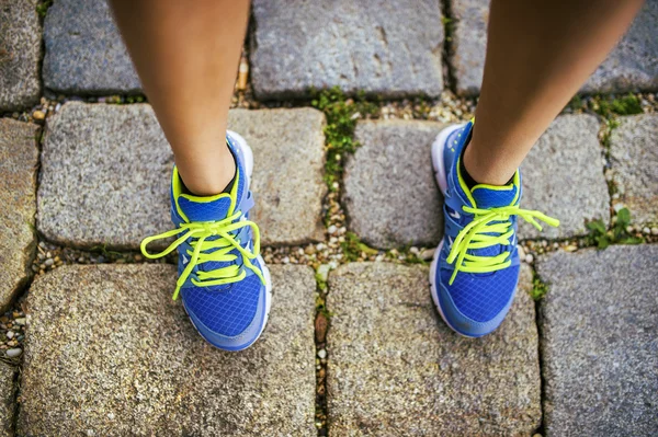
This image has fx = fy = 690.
How long is it, the gray stone block seen at 138,173?
Answer:
Roughly 33.4 cm.
Can you estimate how long the blue sneaker seen at 476,241 is?
Answer:
Roughly 23.5 cm.
